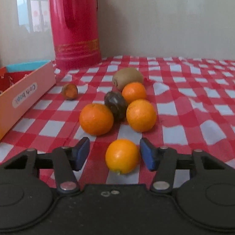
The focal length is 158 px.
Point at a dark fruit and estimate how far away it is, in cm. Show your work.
Pixel: (115, 105)
Opposite edges: (108, 91), (124, 118)
Span in the image = √((124 − 108)² + (118 − 91)²) = 31 px
Actual span ≈ 4.1 cm
Distance from the camera = focal length × actual span / span in the image = 158 × 4.1 / 31 = 20.9 cm
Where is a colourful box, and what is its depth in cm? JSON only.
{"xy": [3, 116], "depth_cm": 19.3}
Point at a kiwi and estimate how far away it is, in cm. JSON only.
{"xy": [127, 77], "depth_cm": 27.3}
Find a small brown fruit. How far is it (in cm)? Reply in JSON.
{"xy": [69, 91], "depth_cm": 27.1}
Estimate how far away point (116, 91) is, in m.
0.303
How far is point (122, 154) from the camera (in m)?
0.132
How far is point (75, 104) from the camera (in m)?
0.268
